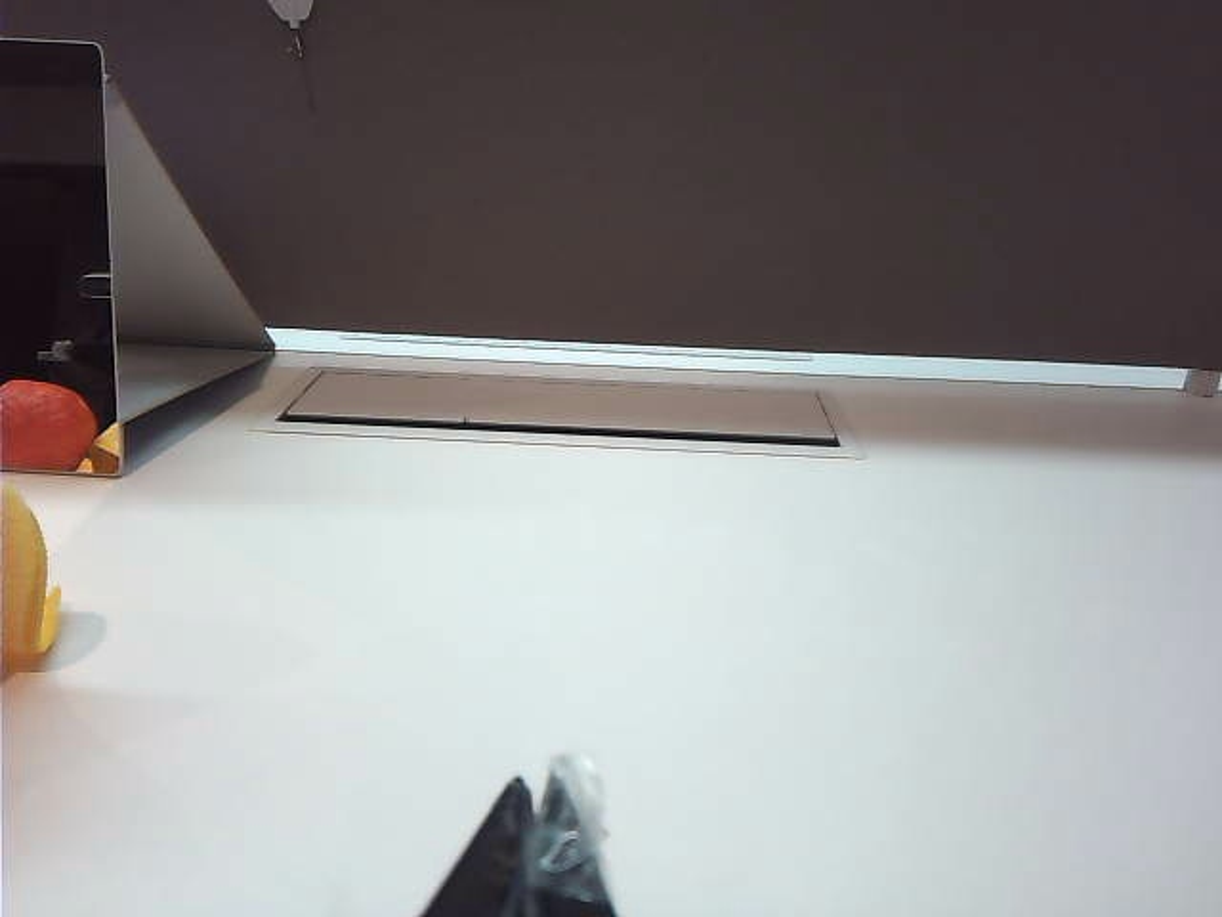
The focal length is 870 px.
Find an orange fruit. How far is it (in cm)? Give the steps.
Pixel: (48, 425)
Edges: (48, 383), (48, 469)
Apparent size = 469 - 383 = 86 px
Actual size ≈ 4.8 cm
Depth = focal length * actual size / apparent size = 870 * 4.8 / 86 = 48.6 cm
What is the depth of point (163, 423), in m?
0.56
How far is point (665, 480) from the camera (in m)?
0.51
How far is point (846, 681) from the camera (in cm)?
35.8
